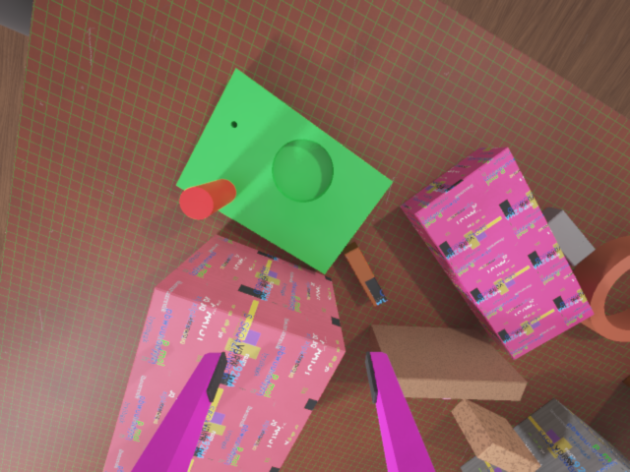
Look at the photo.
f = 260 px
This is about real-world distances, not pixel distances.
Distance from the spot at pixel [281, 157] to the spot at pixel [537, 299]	25 cm
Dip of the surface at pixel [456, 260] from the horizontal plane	0°
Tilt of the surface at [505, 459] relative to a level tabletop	0°
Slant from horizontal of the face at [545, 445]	90°
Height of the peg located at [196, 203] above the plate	5 cm
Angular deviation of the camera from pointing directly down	17°
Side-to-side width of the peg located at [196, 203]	2 cm
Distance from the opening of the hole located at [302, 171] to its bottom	1 cm
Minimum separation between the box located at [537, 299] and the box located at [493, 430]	9 cm
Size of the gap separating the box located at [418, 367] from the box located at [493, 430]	8 cm
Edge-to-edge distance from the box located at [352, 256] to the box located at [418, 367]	3 cm
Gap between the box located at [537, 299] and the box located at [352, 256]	5 cm
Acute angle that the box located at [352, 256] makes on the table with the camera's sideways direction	61°
